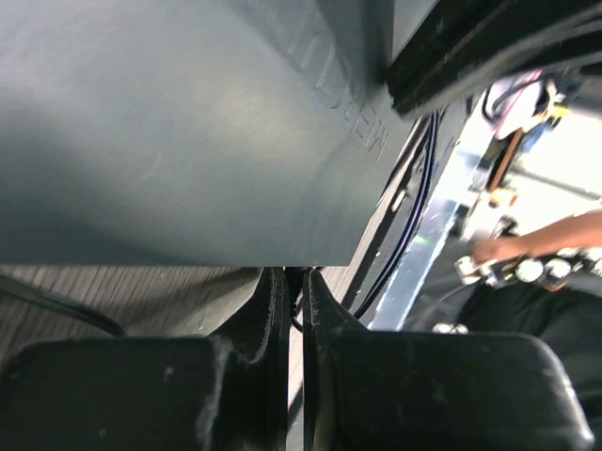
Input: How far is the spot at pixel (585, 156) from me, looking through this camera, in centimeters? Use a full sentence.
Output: The camera is separated from the spot at pixel (585, 156) by 275.1 cm.
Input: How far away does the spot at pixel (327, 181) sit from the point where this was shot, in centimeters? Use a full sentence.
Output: The spot at pixel (327, 181) is at a depth of 10.9 cm.
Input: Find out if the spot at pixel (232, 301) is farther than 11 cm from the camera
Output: Yes
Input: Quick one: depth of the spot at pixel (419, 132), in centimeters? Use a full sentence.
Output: Measured from the camera, the spot at pixel (419, 132) is 28.0 cm away.
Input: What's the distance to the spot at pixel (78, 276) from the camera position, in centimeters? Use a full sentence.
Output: The spot at pixel (78, 276) is at a depth of 7.8 cm.
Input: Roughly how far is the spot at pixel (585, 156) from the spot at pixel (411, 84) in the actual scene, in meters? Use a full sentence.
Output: The segment joining the spot at pixel (585, 156) and the spot at pixel (411, 84) has a length of 3.422 m.
